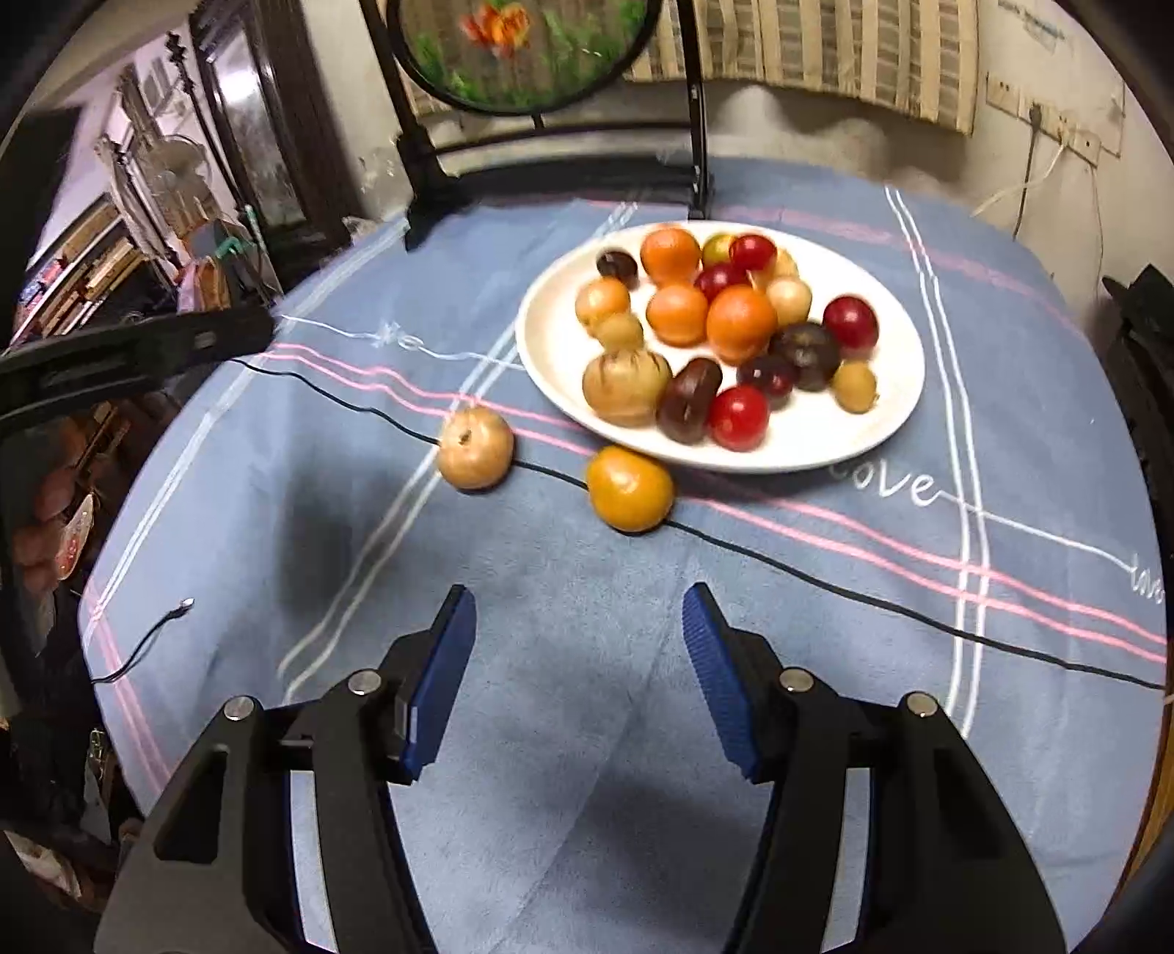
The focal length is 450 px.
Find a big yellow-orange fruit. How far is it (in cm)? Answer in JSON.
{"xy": [629, 488], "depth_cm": 19.9}
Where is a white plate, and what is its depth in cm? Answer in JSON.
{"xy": [808, 435], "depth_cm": 21.6}
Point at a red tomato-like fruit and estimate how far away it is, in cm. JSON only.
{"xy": [739, 412], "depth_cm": 20.0}
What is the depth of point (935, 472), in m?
0.191
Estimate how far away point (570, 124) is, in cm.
36.5
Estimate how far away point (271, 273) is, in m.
1.464
